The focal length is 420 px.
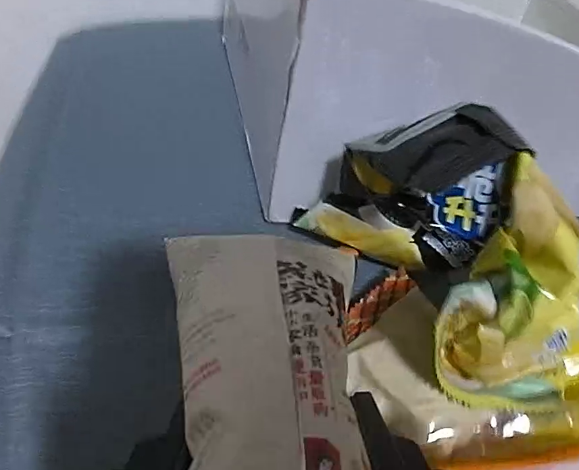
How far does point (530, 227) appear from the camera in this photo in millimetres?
120

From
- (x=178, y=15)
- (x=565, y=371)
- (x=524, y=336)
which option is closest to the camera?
(x=524, y=336)

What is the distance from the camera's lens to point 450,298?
11.6 centimetres

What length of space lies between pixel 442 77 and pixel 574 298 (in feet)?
0.301

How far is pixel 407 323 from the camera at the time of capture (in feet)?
0.503

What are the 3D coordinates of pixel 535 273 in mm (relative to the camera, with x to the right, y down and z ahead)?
(77, 10, 113)

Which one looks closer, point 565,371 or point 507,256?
point 507,256

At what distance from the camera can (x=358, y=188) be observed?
0.154 m

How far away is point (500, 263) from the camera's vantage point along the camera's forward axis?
0.122 m

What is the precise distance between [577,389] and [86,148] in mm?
278

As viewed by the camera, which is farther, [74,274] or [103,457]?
[74,274]

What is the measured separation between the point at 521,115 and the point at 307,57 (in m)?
0.104

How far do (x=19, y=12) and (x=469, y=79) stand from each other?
0.372 metres

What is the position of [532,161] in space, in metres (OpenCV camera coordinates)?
(0.084, -0.028, 0.127)

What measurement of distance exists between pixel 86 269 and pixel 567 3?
0.421 metres

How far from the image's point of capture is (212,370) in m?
0.090

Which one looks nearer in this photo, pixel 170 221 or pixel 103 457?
pixel 103 457

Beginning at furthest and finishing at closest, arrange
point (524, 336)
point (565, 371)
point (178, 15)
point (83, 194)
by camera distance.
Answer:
point (178, 15)
point (83, 194)
point (565, 371)
point (524, 336)

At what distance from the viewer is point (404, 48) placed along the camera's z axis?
132 mm

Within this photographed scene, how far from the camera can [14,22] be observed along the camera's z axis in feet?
0.946

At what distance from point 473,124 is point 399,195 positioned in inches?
1.55

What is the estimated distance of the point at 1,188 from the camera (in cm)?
19.0

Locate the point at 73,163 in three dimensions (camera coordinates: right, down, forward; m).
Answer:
(-0.118, -0.043, 0.206)
